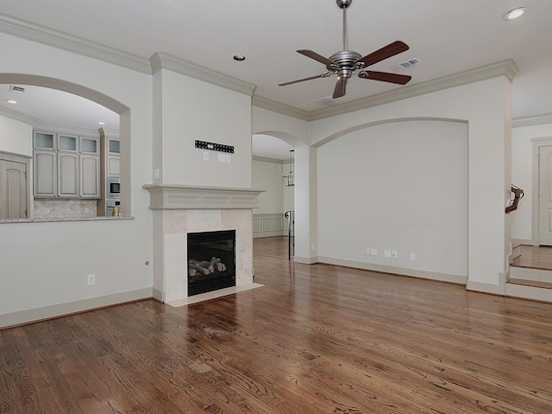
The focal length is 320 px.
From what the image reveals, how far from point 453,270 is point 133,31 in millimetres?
5550

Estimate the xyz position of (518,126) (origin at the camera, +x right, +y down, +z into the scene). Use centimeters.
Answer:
(538, -179, 719)

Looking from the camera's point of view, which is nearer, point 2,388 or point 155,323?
point 2,388

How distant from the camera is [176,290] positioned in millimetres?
4275

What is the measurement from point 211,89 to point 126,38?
125 centimetres

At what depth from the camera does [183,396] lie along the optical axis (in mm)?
2124

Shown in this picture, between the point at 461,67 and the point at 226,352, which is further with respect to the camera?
the point at 461,67

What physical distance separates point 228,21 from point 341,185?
403cm

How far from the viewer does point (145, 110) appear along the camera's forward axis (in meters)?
4.28

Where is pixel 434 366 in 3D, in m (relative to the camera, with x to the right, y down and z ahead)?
(1.22, 1.23, 2.51)

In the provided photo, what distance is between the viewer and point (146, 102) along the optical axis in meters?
4.28

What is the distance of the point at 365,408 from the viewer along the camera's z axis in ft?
6.53

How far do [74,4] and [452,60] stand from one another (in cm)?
439

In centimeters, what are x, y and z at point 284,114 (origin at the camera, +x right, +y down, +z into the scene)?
(17, -177, 620)

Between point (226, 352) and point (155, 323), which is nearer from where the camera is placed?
point (226, 352)

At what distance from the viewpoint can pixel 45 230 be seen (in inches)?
139

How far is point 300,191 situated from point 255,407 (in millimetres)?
5281

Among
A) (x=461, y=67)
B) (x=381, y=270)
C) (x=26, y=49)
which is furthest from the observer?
(x=381, y=270)

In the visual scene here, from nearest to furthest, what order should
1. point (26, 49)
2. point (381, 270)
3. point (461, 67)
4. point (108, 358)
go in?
1. point (108, 358)
2. point (26, 49)
3. point (461, 67)
4. point (381, 270)

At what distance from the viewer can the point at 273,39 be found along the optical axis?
12.2 ft

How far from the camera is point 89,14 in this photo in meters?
3.19

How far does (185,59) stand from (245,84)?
1056mm

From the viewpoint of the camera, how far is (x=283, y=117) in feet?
20.3
